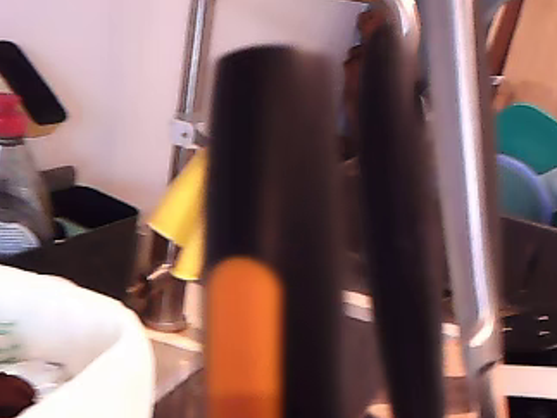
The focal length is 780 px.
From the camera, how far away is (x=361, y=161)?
180 mm

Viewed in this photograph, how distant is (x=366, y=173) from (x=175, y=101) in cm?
67.1

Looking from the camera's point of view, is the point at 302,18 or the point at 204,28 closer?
the point at 204,28

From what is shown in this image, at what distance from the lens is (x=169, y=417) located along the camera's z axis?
2.350 feet

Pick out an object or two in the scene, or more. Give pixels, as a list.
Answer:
- orange band [268,365]

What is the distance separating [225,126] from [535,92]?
1.226 m

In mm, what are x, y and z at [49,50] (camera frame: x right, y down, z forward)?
(-182, -125, 632)

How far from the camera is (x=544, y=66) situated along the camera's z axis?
1225 mm

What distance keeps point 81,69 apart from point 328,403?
62.7 cm

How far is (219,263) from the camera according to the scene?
0.283 feet

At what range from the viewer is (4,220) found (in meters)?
0.527

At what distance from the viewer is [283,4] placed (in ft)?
3.416

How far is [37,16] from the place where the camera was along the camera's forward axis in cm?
61.0

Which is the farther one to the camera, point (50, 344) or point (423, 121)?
point (50, 344)

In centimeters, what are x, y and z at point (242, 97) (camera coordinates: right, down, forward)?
(-0.4, -1.2, 8.7)

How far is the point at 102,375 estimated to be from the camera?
16.08 inches

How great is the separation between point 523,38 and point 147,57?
2.298ft

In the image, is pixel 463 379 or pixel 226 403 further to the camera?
pixel 463 379
